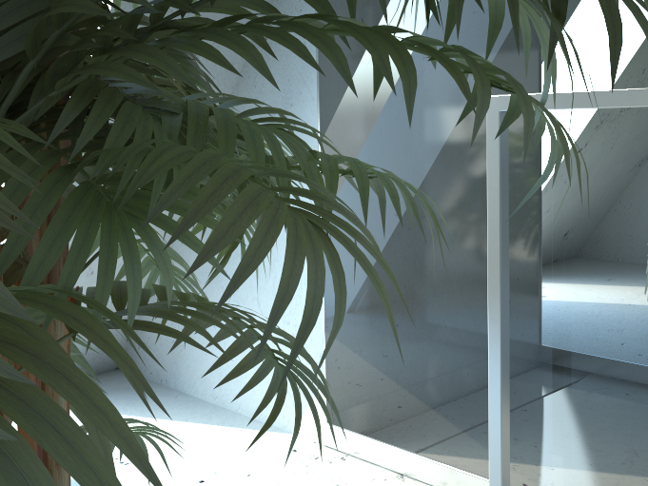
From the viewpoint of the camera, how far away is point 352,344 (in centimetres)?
207

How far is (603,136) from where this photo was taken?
5.02ft

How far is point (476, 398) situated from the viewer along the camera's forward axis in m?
1.81

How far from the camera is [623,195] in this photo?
4.97ft

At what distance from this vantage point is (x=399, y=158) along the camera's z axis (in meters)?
1.89

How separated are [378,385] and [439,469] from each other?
0.78 ft

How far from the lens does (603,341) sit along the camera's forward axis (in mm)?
1582

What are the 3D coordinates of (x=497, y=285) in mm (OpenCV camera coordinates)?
(323, 79, 1583)

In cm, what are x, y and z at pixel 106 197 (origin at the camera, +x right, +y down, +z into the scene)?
(-13, -3, 52)

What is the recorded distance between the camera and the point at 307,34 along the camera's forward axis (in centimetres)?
49

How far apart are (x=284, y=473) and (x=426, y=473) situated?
1.11 ft

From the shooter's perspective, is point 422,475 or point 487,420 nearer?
point 487,420

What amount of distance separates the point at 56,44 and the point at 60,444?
370 mm

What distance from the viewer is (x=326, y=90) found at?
203cm

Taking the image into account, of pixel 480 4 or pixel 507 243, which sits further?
pixel 507 243

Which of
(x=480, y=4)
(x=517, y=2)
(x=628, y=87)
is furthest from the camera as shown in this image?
(x=628, y=87)

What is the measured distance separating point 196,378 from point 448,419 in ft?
3.14

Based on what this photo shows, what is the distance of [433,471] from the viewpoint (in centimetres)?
192

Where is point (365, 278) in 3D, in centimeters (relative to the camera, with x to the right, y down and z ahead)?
(10, 8, 201)

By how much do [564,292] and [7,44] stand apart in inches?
50.9

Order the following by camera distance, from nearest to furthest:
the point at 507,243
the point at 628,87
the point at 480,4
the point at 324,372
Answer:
the point at 480,4 < the point at 628,87 < the point at 507,243 < the point at 324,372

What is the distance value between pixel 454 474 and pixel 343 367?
38 centimetres

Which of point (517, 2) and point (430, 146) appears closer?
point (517, 2)
